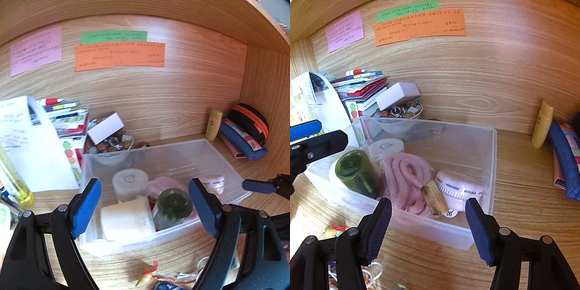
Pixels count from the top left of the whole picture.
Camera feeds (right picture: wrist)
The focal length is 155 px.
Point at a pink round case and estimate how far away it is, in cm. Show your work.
Location: (460, 188)
Edge pixels: (437, 184), (479, 199)
Span in pixels = sqrt((479 - 437)^2 + (199 - 184)^2) = 45 px
Physical span ≈ 5.1 cm
Depth = focal length * physical span / span in pixels = 155 * 5.1 / 45 = 17.6 cm
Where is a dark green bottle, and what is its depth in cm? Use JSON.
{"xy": [356, 173], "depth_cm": 14.1}
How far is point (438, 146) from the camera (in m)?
0.271
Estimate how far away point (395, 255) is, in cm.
16.8
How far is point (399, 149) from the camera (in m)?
0.252
